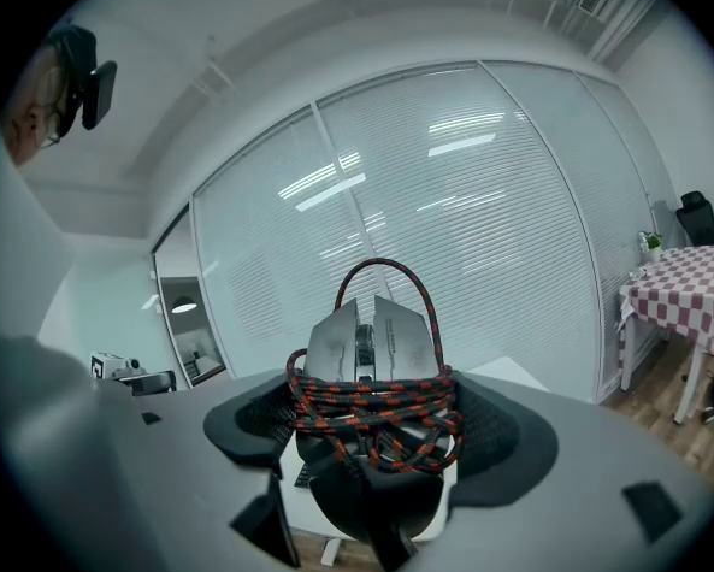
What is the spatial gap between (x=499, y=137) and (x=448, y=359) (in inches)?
47.78

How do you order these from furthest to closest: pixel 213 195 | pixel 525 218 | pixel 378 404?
pixel 213 195 > pixel 525 218 > pixel 378 404

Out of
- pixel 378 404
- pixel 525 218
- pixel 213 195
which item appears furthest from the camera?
pixel 213 195

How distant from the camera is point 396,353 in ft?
0.303

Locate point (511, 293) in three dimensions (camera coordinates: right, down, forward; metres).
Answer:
(0.732, 0.040, 0.700)

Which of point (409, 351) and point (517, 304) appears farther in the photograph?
point (517, 304)

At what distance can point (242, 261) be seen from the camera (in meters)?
0.990

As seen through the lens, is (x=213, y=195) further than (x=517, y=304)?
Yes

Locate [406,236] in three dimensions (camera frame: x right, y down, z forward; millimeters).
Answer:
(225, -226, 794)

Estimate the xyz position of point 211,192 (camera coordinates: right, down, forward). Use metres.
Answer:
(-1.071, -0.669, 1.044)

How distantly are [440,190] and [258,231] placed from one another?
3.248ft

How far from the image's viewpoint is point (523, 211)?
65.6 centimetres

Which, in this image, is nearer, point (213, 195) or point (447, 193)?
point (447, 193)

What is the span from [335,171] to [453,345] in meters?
1.042

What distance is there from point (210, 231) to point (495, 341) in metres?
1.834

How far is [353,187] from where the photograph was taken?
831mm

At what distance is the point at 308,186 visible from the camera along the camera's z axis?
34.47 inches

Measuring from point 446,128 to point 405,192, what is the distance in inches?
18.30

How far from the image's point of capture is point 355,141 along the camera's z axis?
0.817 m

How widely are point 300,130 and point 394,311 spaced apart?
127.7 centimetres

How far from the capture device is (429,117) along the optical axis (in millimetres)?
722

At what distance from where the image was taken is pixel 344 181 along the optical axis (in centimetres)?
83.0

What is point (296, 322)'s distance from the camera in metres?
0.926
